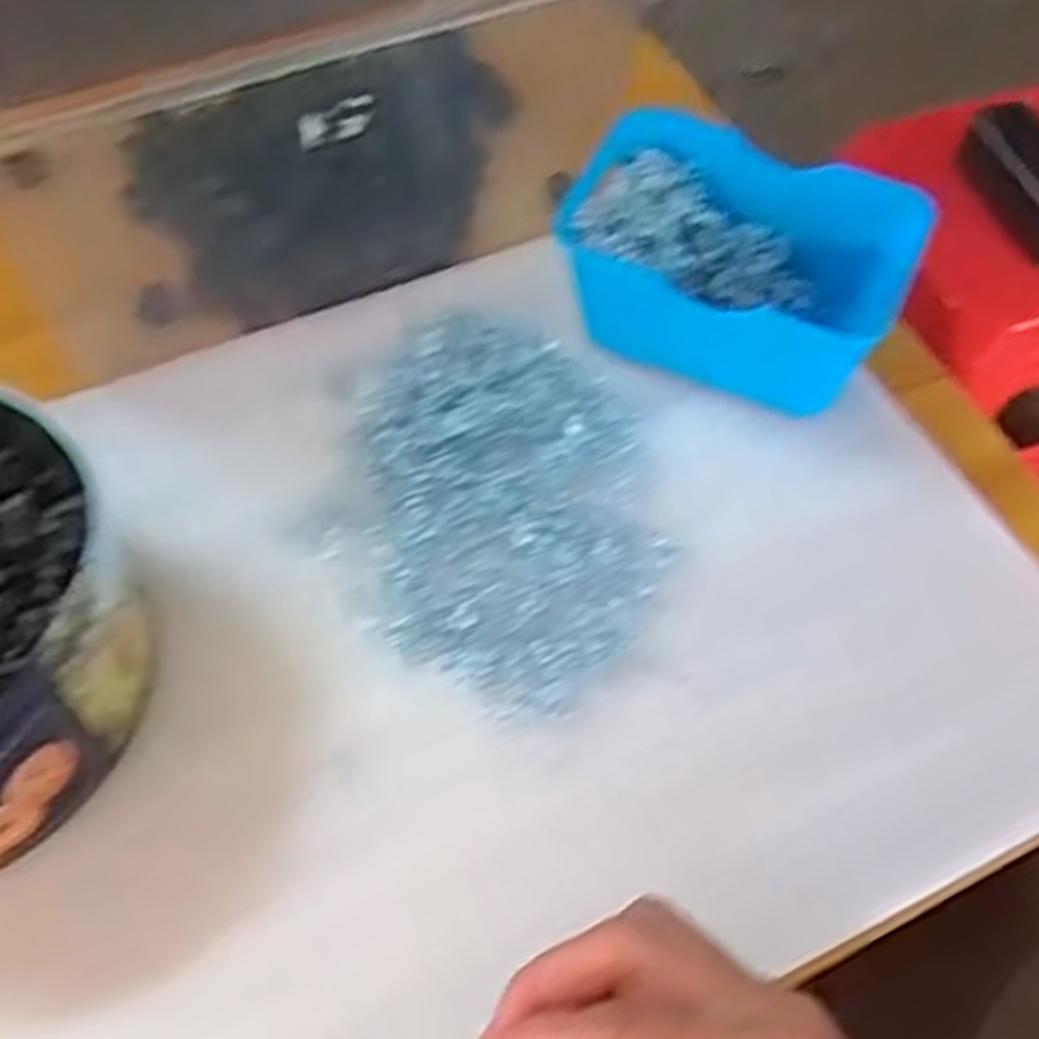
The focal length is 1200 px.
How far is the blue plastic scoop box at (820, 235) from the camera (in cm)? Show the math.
Edge pixels: (561, 199), (900, 316)
Real size ~ 16.4 cm
Size in the image = sqrt((900 - 561)**2 + (316 - 199)**2) = 359 px
Distance from the camera = focal length * real size / size in the image = 1200 * 16.4 / 359 = 54.8 cm
